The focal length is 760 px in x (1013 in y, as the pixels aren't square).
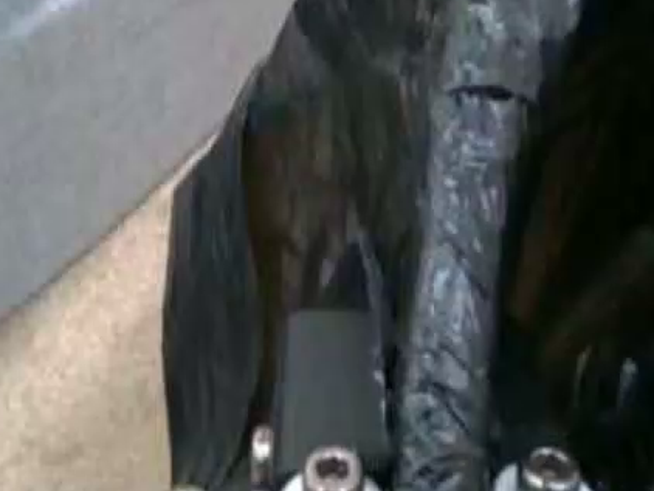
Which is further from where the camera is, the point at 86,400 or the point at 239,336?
the point at 86,400

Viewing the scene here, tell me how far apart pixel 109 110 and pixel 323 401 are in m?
0.49

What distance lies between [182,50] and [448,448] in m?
0.54

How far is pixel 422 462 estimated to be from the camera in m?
0.09

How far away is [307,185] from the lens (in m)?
0.15

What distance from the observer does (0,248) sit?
0.52 meters

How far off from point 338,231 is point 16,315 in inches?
19.17

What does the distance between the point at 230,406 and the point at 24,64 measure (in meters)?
0.38

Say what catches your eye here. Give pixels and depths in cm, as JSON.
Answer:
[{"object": "black bag", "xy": [323, 172], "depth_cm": 14.7}]

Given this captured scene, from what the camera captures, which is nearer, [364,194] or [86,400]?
[364,194]

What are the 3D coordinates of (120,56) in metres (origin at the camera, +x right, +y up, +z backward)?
(-0.147, 0.101, -0.542)

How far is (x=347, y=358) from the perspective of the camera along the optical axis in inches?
4.39

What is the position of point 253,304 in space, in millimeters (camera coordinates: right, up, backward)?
(-15, -9, -159)

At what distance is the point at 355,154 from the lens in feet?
0.46

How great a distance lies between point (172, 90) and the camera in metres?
0.61

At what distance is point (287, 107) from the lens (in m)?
0.16

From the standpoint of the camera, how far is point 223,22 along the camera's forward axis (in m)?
0.63

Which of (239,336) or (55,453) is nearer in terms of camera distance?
(239,336)
